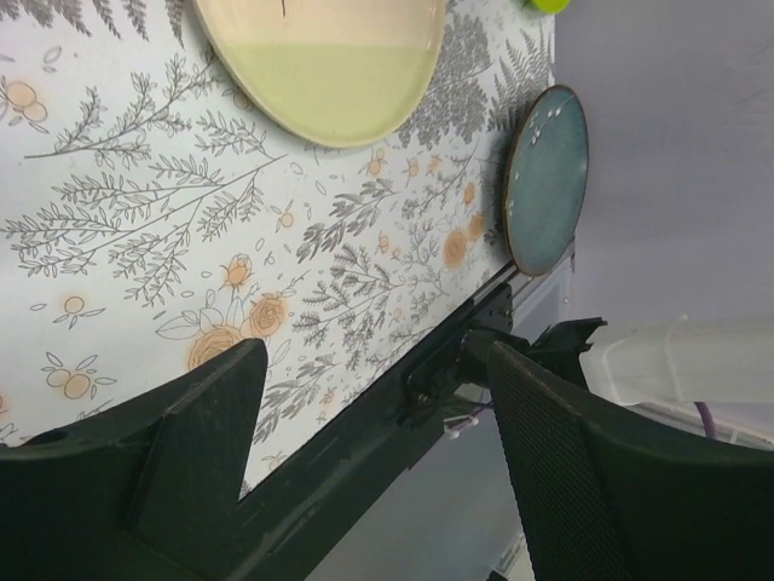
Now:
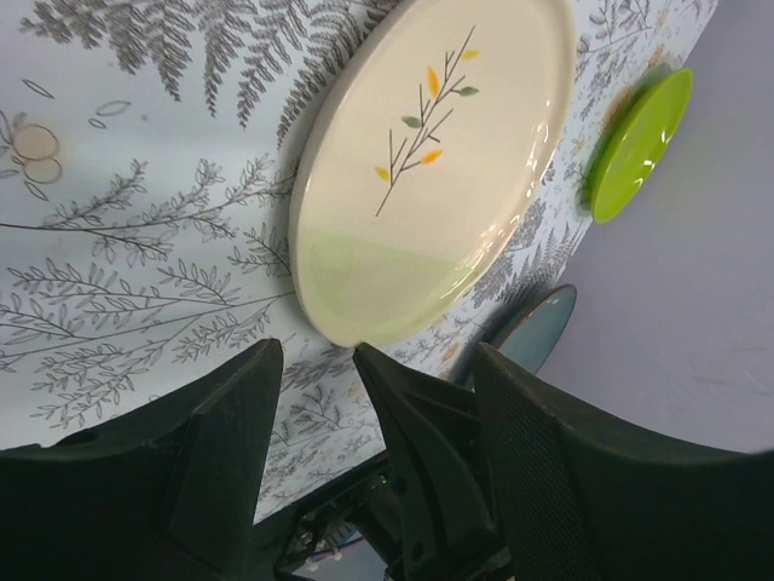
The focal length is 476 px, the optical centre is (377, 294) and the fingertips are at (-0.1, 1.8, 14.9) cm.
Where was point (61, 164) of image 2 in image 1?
[43, 104]
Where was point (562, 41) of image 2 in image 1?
out of view
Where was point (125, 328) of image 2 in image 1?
[151, 218]
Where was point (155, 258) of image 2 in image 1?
[142, 158]
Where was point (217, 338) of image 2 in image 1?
[226, 215]
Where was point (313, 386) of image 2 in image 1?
[340, 247]
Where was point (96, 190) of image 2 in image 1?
[74, 117]
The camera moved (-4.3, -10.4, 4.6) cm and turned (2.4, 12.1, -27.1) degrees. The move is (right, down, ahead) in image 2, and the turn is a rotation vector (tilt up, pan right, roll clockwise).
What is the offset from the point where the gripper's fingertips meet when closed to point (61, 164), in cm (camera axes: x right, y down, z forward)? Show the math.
Same point in image 1: (43, 104)
Lens distortion: small
Without the rotation = (43, 104) rotated by (-2.4, -12.1, 27.1) degrees = (29, -77)
Disparity in y = -77 - 164 = -241 px
Pixels from centre = -77 - 294 = -371 px
Depth = (focal length · move down - pixels from centre · move ahead) / disparity = (476 · (-10.4) - (-371) · 4.6) / (-241) = (-4950.4 - (-1706.6)) / (-241) = -3243.8 / (-241) = 13.5 cm
Right of the camera = (x - centre x) · depth / focal length = (61 - 377) · 13.5 / 476 = -9.0 cm
Down from the camera = (y - centre y) · depth / focal length = (164 - 294) · 13.5 / 476 = -3.7 cm
Offset = (right, down, depth) - fingertips = (-9.0, -3.7, 13.5) - (-0.1, 1.8, 14.9) = (-8.9, -5.5, -1.4) cm
Would the fingertips close on that exact spot? no
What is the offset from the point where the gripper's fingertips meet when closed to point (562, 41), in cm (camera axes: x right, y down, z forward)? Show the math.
Same point in image 1: out of view, so can't triangulate
Estimated depth ≈ 26.2 cm
Right of the camera ≈ 10.4 cm
Down from the camera ≈ -14.1 cm
Offset = (right, down, depth) - fingertips = (10.4, -14.1, 26.2) - (-0.1, 1.8, 14.9) = (10.5, -15.9, 11.3) cm
Would the fingertips close on that exact spot? no
